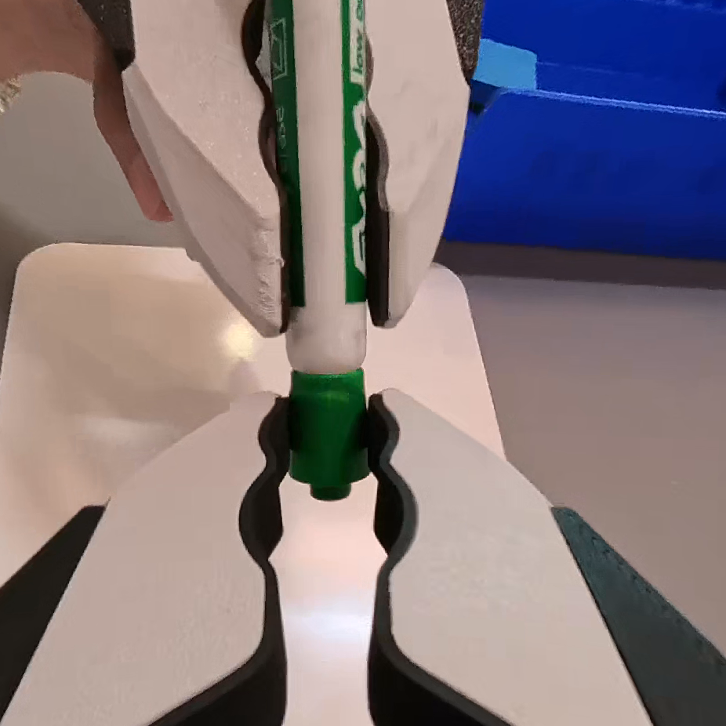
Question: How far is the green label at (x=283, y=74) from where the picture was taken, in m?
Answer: 0.12 m

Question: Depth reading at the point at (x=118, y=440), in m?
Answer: 0.27 m

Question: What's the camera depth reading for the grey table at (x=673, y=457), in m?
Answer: 0.33 m

